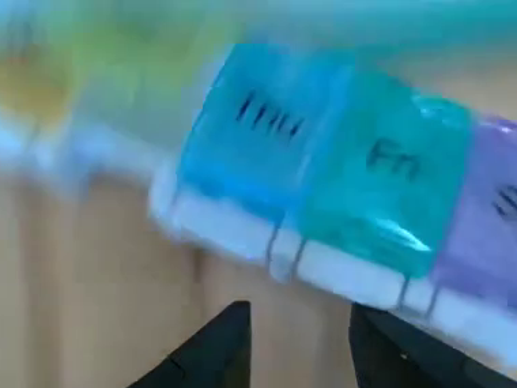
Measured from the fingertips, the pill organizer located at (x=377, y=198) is 34 millimeters away.
